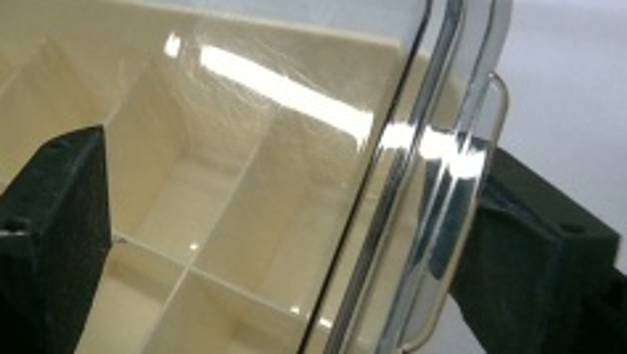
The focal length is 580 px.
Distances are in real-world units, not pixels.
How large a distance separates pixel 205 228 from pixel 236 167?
27 millimetres

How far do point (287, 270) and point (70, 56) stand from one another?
126 mm

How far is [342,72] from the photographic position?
16.0 cm

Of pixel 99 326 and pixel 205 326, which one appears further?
pixel 99 326

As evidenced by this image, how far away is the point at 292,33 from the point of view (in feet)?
0.515

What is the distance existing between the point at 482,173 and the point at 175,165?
161 millimetres

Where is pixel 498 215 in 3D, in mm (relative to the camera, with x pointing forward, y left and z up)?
(86, -25, -5)

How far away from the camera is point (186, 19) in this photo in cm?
17.3

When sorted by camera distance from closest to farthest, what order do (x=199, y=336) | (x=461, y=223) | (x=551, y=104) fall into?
1. (x=461, y=223)
2. (x=199, y=336)
3. (x=551, y=104)

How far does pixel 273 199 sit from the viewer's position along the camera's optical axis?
188mm

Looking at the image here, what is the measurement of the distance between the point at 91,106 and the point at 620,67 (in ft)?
0.692

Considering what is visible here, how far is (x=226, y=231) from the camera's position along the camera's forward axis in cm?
16.8

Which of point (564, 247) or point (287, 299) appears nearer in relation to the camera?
point (564, 247)

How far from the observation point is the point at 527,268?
0.080 meters

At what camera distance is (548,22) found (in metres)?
0.236

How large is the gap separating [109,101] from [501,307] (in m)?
0.200

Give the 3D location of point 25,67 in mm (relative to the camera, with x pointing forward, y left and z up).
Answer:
(215, 116, 44)

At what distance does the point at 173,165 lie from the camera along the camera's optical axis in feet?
0.748

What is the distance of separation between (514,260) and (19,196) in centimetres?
6.7

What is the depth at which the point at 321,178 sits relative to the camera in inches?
8.05

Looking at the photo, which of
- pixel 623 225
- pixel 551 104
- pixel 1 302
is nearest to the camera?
pixel 1 302

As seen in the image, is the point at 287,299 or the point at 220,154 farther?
the point at 220,154

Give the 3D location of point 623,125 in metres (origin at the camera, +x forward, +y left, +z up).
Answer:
(0.208, -0.101, 0.018)
